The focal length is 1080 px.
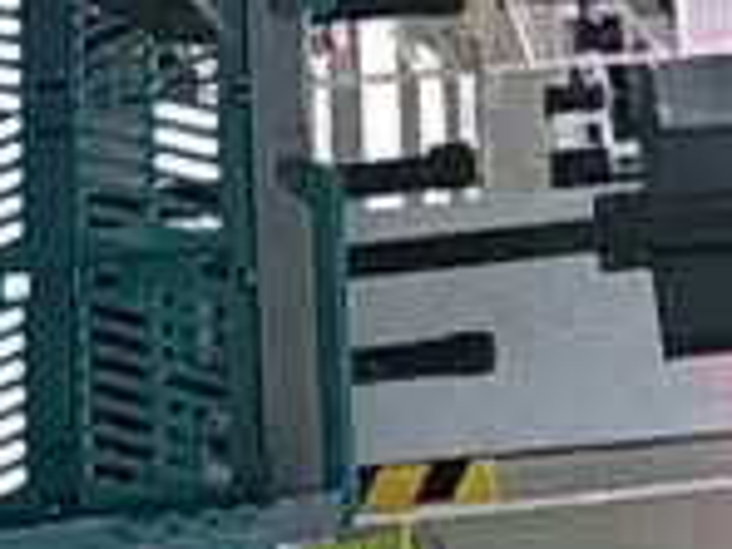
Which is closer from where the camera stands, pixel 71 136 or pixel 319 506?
pixel 319 506

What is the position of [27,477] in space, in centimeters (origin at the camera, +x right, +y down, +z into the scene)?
(-15.6, 9.8, 57.0)

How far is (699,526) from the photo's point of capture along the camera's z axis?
80.10 inches

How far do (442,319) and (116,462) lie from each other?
5.954 feet

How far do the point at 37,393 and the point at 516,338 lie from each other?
1.774 metres

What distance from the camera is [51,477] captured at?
568 mm

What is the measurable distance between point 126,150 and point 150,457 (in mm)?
153

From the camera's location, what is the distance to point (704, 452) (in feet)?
6.791

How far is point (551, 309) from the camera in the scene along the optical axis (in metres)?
2.277

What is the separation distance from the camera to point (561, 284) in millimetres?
2283

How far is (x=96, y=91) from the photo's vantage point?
0.601 meters

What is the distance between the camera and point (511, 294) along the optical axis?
232.0 centimetres

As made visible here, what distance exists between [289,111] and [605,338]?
175.5 cm

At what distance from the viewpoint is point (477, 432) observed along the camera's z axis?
225.0 centimetres

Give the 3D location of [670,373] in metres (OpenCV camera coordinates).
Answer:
(0.625, 0.205, 2.152)

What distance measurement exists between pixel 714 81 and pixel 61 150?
26.875 feet

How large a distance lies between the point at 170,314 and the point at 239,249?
0.159 feet

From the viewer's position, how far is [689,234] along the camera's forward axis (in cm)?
140.8

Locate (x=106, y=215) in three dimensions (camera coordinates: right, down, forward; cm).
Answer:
(-12.2, -2.9, 58.5)
